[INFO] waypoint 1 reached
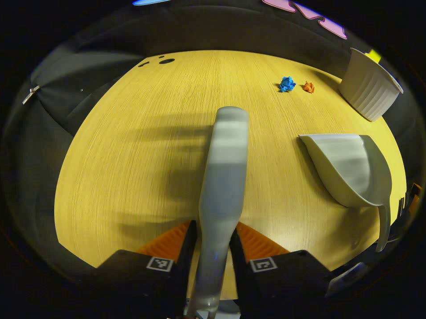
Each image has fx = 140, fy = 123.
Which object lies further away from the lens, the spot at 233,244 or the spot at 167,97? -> the spot at 167,97
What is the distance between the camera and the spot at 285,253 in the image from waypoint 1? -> approximately 6.8 cm
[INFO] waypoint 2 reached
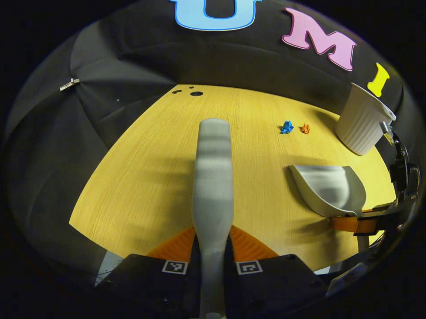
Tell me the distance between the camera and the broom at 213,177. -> approximately 12.4 cm
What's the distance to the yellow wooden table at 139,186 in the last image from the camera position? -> approximately 24.9 cm
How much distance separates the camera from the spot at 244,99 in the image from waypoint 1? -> approximately 24.3 cm
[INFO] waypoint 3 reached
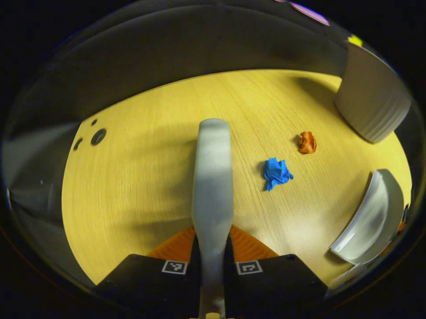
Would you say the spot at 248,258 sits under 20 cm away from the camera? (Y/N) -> Y
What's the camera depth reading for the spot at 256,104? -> approximately 26.3 cm
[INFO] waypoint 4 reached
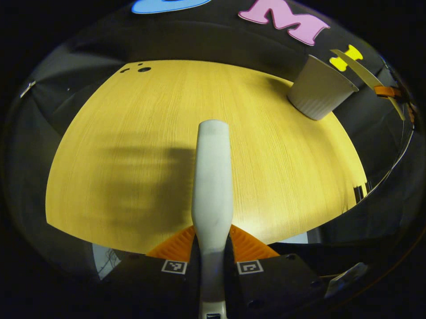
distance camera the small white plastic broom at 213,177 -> approximately 12.1 cm
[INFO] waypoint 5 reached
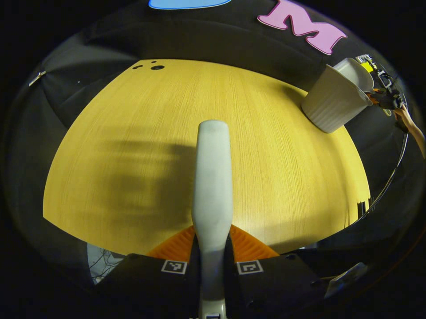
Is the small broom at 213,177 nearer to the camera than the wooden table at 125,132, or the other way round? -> the small broom
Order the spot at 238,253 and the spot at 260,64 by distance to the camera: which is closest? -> the spot at 238,253
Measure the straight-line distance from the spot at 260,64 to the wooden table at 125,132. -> approximately 62.8 cm
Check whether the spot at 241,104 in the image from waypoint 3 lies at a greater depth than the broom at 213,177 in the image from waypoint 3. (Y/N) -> Y
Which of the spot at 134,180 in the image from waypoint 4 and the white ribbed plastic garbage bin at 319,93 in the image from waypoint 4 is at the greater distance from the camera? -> the white ribbed plastic garbage bin at 319,93 in the image from waypoint 4
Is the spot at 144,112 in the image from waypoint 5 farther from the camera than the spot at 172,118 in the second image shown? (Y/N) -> N
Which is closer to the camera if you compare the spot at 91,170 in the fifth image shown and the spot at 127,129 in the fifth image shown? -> the spot at 91,170 in the fifth image shown
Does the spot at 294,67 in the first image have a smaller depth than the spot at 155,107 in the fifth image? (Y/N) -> N
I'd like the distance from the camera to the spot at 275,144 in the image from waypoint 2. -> approximately 34.9 cm
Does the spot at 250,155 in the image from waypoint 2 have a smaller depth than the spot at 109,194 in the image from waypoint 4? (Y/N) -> N
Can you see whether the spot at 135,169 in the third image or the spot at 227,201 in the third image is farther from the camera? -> the spot at 135,169 in the third image
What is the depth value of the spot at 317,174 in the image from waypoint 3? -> approximately 19.1 cm
